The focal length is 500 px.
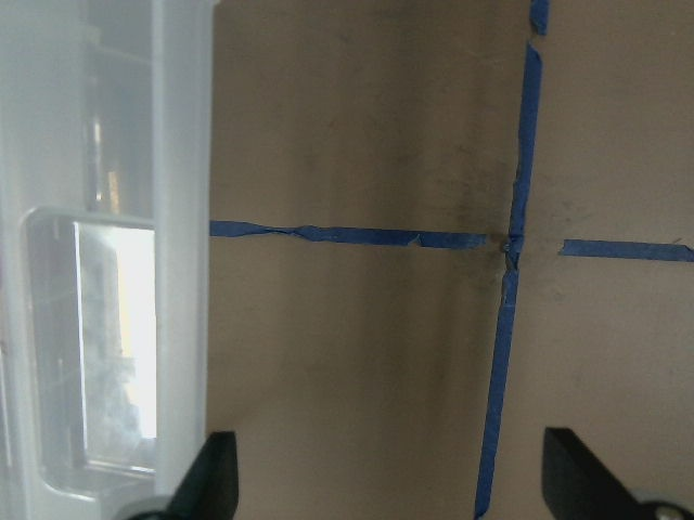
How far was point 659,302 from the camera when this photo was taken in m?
0.31

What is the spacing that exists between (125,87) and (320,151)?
122 millimetres

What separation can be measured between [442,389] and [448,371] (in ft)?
0.04

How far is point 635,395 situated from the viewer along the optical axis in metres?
0.32

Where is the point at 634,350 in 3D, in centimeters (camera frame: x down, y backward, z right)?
(6.0, -31.7, 17.9)

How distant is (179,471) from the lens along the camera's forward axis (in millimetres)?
342

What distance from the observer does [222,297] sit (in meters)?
0.33

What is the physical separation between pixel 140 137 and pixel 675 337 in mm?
354

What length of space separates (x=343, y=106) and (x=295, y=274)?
10.8 cm

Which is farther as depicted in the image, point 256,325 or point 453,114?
point 256,325

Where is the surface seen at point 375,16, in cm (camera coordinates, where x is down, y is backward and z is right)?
(-13.6, -28.3, 1.3)

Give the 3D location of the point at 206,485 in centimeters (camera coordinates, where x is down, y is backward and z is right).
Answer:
(5.3, -11.6, -3.4)

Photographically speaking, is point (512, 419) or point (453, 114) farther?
point (512, 419)

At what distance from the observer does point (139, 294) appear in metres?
0.32

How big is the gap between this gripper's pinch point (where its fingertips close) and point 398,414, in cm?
18.5

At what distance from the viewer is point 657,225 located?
0.981 feet

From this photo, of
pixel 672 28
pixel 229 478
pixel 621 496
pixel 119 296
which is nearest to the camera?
pixel 621 496

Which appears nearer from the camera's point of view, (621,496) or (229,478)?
(621,496)

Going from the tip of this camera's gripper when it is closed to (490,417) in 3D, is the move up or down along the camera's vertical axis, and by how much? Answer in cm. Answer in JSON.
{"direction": "down", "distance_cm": 4.7}

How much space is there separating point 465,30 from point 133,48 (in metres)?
0.19

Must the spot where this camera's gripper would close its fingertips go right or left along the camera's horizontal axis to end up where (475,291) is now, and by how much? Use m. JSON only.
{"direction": "right", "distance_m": 0.066}

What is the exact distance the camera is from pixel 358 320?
32.4 centimetres

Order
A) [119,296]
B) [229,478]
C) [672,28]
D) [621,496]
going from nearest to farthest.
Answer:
[621,496] < [229,478] < [672,28] < [119,296]

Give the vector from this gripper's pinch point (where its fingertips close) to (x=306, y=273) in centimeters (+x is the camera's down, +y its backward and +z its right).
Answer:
(-4.9, -16.0, -4.1)

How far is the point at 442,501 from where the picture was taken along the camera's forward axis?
0.35 meters

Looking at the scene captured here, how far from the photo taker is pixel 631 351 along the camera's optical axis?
318 mm

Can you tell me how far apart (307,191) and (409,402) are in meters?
0.15
